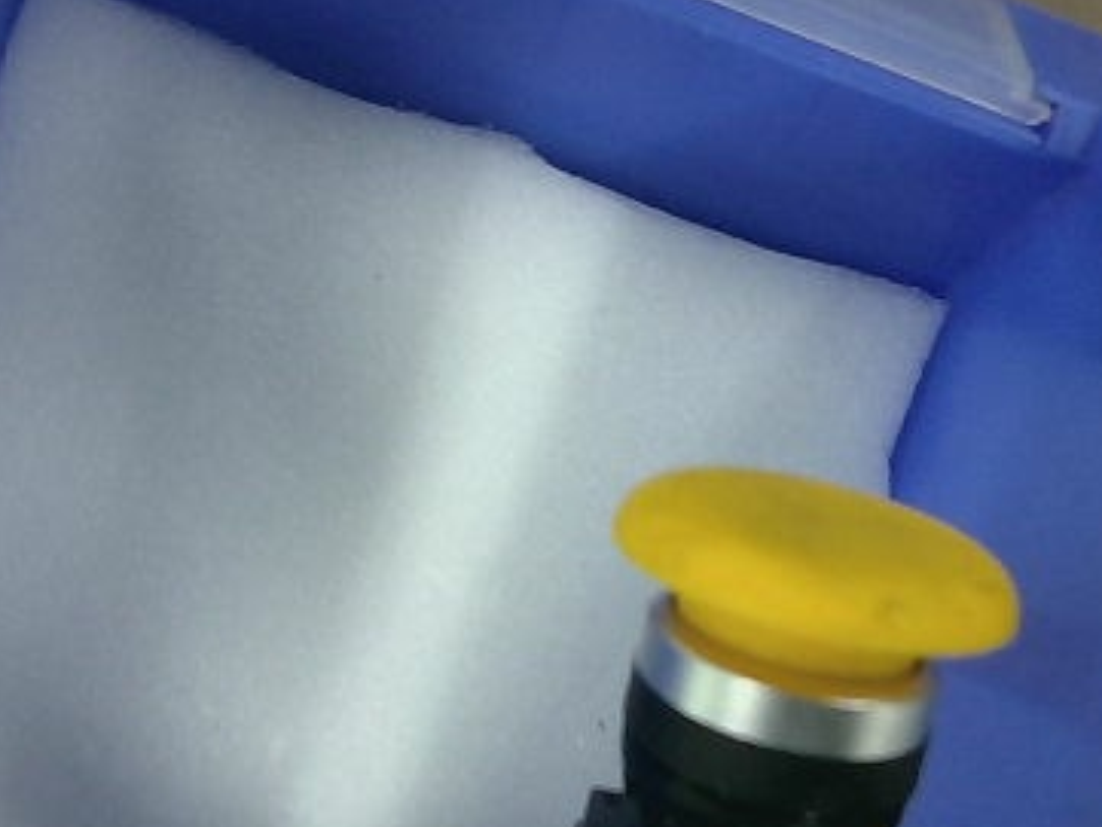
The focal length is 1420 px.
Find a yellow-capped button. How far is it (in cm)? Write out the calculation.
Location: (816, 584)
Edges: (616, 533), (1007, 640)
Span in pixels = sqrt((1007 - 616)**2 + (640 - 533)**2) = 405 px
Real span ~ 3.9 cm
Distance from the camera = focal length * real span / span in pixels = 1420 * 3.9 / 405 = 13.7 cm
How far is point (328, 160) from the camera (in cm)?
24.9
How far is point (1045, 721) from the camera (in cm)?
19.5
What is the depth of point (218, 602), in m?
0.247
